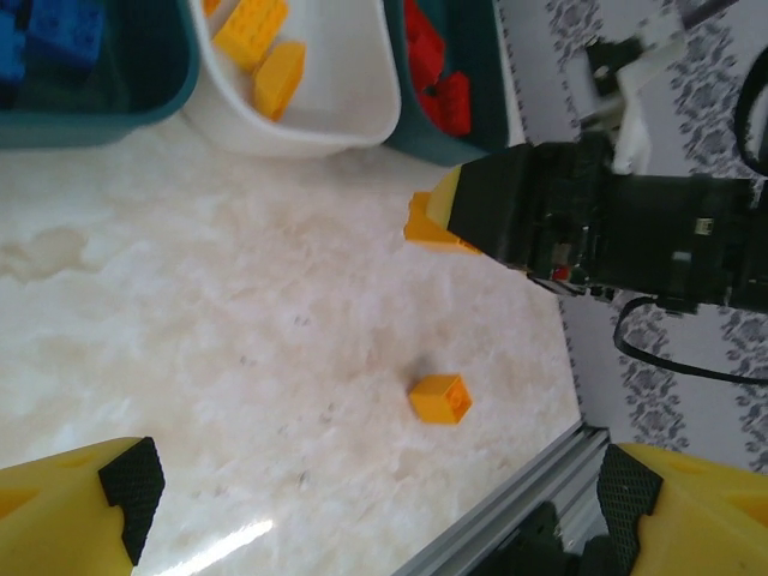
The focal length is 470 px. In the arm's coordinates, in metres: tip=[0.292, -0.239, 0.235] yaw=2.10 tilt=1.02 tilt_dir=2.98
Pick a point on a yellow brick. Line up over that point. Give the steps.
Yellow brick: at (279, 77)
Going straight down, the gripper lands at: (72, 433)
Gap right in the image ≈ 0.076 m
Gap up in the image ≈ 0.236 m
Image right, in the arm's axes = (cos(yaw), sin(yaw)) = (cos(2.10), sin(2.10)) = (-0.505, 0.863)
Image up, in the arm's axes = (-sin(yaw), cos(yaw)) = (-0.863, -0.505)
Move = gap right * image right + gap up * image up = 0.076 * (-0.505, 0.863) + 0.236 * (-0.863, -0.505) = (-0.242, -0.054) m
Target = tip + move = (0.292, -0.239) + (-0.242, -0.054) = (0.050, -0.293) m
Distance to move = sqrt((-0.242)^2 + (-0.054)^2) = 0.248 m
Lined up already (within 0.02 m)? 0.248 >= 0.02, so no
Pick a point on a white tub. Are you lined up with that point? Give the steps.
White tub: at (345, 107)
Going straight down, the gripper lands at: (72, 433)
Gap right in the image ≈ 0.153 m
Gap up in the image ≈ 0.262 m
Image right, in the arm's axes = (cos(yaw), sin(yaw)) = (cos(2.10), sin(2.10)) = (-0.505, 0.863)
Image up, in the arm's axes = (-sin(yaw), cos(yaw)) = (-0.863, -0.505)
Move = gap right * image right + gap up * image up = 0.153 * (-0.505, 0.863) + 0.262 * (-0.863, -0.505) = (-0.303, 0.000) m
Target = tip + move = (0.292, -0.239) + (-0.303, 0.000) = (-0.011, -0.239) m
Distance to move = sqrt((-0.303)^2 + 0.000^2) = 0.303 m
Lined up (within 0.02 m)? 0.303 >= 0.02, so no
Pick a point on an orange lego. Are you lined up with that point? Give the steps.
Orange lego: at (441, 401)
Going straight down, the gripper lands at: (72, 433)
Gap right in the image ≈ 0.255 m
Gap up in the image ≈ 0.024 m
Image right, in the arm's axes = (cos(yaw), sin(yaw)) = (cos(2.10), sin(2.10)) = (-0.505, 0.863)
Image up, in the arm's axes = (-sin(yaw), cos(yaw)) = (-0.863, -0.505)
Move = gap right * image right + gap up * image up = 0.255 * (-0.505, 0.863) + 0.024 * (-0.863, -0.505) = (-0.149, 0.208) m
Target = tip + move = (0.292, -0.239) + (-0.149, 0.208) = (0.143, -0.031) m
Distance to move = sqrt((-0.149)^2 + 0.208^2) = 0.256 m
Lined up (within 0.02 m)? 0.256 >= 0.02, so no
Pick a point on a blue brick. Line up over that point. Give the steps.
Blue brick: at (65, 33)
Going straight down, the gripper lands at: (72, 433)
Gap right in the image ≈ -0.043 m
Gap up in the image ≈ 0.202 m
Image right, in the arm's axes = (cos(yaw), sin(yaw)) = (cos(2.10), sin(2.10)) = (-0.505, 0.863)
Image up, in the arm's axes = (-sin(yaw), cos(yaw)) = (-0.863, -0.505)
Move = gap right * image right + gap up * image up = -0.043 * (-0.505, 0.863) + 0.202 * (-0.863, -0.505) = (-0.153, -0.139) m
Target = tip + move = (0.292, -0.239) + (-0.153, -0.139) = (0.139, -0.378) m
Distance to move = sqrt((-0.153)^2 + (-0.139)^2) = 0.207 m
Lined up already (within 0.02 m)? 0.207 >= 0.02, so no
